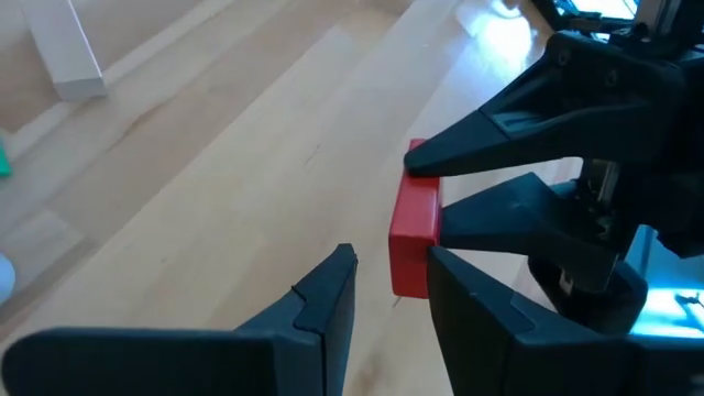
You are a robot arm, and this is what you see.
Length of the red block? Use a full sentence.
From one end to the other, the red block is roughly 4.4 centimetres.
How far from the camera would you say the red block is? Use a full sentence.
The distance between the lens and the red block is 11.4 centimetres.
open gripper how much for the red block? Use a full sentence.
The physical width of the red block comes out to 1.5 centimetres.
